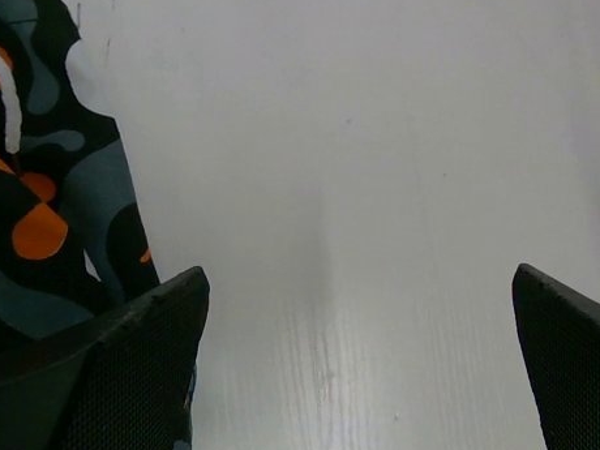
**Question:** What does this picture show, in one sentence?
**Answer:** It shows a mostly bare, light surface with dark, orange-accented patterned cloth at the left edge and the two black fingers of a gripper at the bottom corners.

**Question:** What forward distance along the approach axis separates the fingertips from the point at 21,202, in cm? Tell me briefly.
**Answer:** Still 2.1 centimetres.

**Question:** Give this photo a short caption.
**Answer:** Patterned fabric on a pale surface

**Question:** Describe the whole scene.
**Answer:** A plain, pale grey or white surface with a few small specks fills most of the view. Along the left edge lies a piece of dark fabric with a swirling pattern in black, grey-blue and orange. Two dark, textured gripper fingers reach in from the lower left and lower right.

